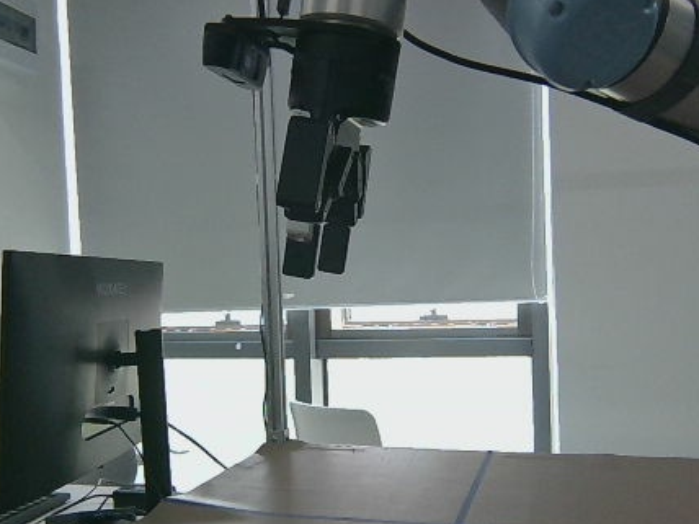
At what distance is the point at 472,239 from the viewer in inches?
99.20

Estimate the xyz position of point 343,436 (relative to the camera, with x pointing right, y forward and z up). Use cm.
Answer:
(-1.6, 203.8, -47.5)

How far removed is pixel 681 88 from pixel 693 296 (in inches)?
77.56

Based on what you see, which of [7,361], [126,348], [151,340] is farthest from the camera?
[126,348]

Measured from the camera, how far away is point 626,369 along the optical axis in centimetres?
230.8

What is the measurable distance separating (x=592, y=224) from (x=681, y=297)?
0.341m

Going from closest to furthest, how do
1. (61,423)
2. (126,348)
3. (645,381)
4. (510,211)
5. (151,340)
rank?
(61,423) → (151,340) → (126,348) → (645,381) → (510,211)

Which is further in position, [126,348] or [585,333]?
[585,333]

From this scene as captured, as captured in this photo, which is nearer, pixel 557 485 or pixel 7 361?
pixel 7 361

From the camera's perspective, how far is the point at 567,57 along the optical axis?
1.517 ft

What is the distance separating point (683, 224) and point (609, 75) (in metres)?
1.997

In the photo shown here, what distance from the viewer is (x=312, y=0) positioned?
0.509 m

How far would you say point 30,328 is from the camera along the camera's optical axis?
0.932 m

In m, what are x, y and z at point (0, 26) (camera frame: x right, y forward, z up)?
(-1.109, 2.434, 0.747)

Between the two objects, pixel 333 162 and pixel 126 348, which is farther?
pixel 126 348

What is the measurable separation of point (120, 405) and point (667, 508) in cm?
80.1

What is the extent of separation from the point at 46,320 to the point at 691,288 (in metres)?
1.916

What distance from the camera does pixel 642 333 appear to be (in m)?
2.301

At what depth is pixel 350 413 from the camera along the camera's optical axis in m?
2.047

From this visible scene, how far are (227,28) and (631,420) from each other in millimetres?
2104

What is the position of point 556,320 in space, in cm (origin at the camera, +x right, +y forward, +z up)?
(64.5, 237.2, -18.4)

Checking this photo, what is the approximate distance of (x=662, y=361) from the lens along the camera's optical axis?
228.1cm

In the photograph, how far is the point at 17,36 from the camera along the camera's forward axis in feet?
8.249
